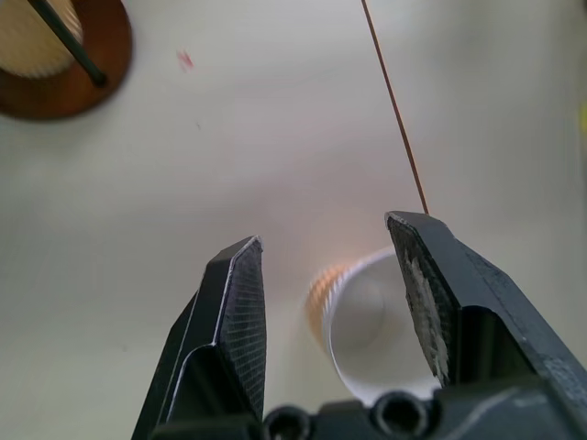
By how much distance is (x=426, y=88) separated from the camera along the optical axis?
27.2 cm

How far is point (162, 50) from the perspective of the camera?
22.7 cm

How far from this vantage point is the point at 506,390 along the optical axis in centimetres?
5.5

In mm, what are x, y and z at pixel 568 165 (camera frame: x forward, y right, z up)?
(295, 231, 45)

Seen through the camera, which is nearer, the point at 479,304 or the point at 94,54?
the point at 479,304

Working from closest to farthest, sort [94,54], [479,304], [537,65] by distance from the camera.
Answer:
[479,304], [94,54], [537,65]

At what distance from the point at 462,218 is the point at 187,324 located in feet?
0.829

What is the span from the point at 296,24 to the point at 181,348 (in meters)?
0.246

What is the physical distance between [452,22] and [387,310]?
0.754 ft

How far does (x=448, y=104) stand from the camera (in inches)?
10.87

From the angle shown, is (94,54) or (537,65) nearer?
(94,54)

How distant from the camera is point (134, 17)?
22.4 cm

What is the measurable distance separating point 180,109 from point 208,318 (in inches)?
7.52

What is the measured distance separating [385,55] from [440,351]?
0.248 metres

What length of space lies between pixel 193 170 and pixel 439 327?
7.44 inches

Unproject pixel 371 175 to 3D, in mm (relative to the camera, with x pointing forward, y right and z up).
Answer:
(256, 59, 31)

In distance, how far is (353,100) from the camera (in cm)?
25.7

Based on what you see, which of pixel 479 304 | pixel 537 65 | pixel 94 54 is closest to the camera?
pixel 479 304

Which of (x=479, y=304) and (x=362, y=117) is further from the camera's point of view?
(x=362, y=117)

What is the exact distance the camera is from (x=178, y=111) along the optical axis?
0.228 meters

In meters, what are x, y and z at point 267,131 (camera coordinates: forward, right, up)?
(0.240, -0.014, 0.058)

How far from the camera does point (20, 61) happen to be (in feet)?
0.680

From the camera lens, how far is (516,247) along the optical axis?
0.912ft
